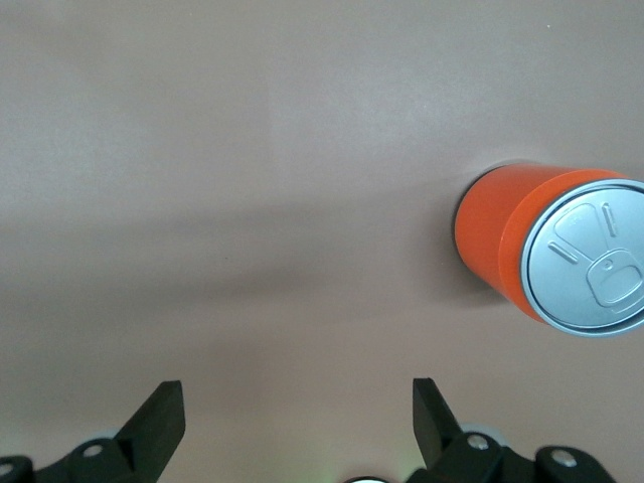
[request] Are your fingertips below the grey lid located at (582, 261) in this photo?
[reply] yes
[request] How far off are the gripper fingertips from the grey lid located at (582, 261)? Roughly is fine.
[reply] about 14 in
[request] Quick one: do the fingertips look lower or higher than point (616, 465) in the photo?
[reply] higher
